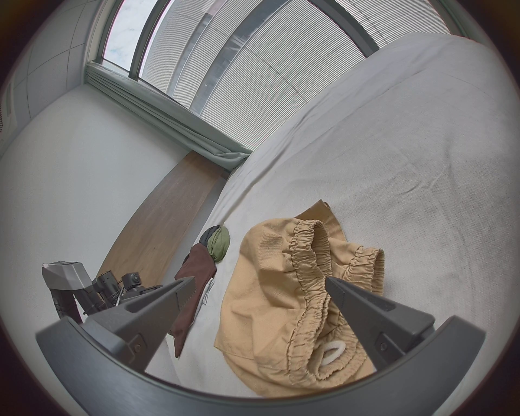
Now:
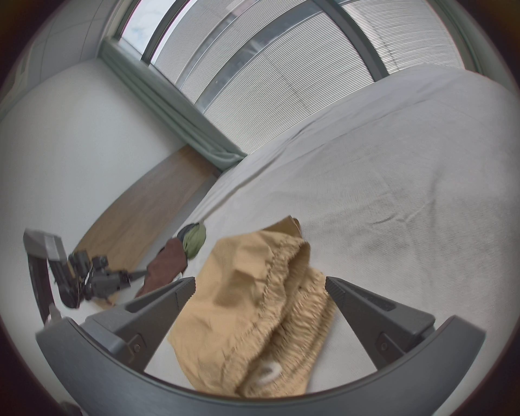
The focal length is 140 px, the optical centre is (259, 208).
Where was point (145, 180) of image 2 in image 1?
[156, 193]
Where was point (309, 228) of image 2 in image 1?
[340, 209]
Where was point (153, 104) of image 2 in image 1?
[149, 119]
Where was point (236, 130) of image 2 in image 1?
[236, 129]
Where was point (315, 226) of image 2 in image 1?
[346, 205]
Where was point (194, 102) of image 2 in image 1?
[189, 108]
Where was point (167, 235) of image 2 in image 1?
[188, 243]
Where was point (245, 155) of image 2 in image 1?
[250, 152]
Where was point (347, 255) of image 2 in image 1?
[384, 227]
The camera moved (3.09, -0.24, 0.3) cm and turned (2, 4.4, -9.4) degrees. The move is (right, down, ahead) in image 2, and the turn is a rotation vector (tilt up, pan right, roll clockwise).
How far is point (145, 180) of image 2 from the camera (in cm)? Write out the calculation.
In image 1: (156, 193)
Lens distortion: too large to triangulate
Depth by eye ~ 85.9 cm
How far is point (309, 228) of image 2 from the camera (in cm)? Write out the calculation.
In image 1: (340, 209)
Lens distortion: too large to triangulate
Depth by eye ~ 19.7 cm
